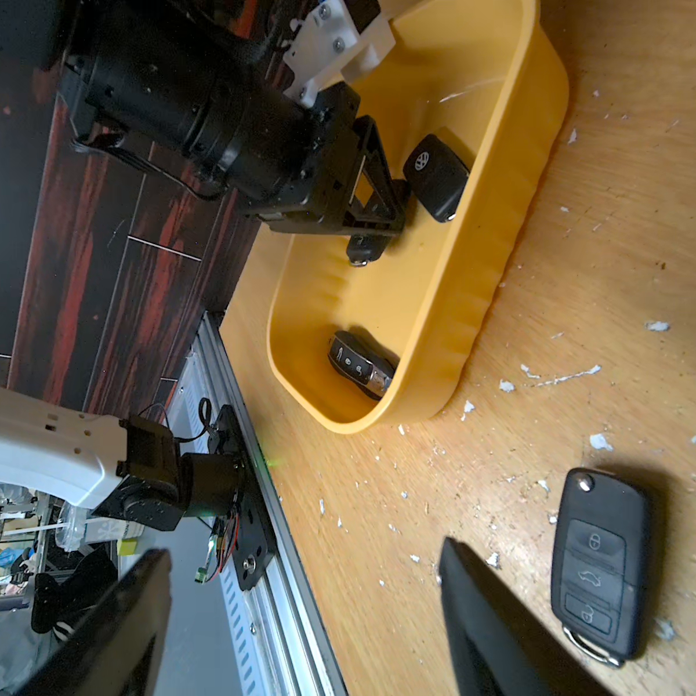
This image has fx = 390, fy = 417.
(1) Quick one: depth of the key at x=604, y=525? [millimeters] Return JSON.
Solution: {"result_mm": 157}
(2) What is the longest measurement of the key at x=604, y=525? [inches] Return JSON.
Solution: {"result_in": 2.9}
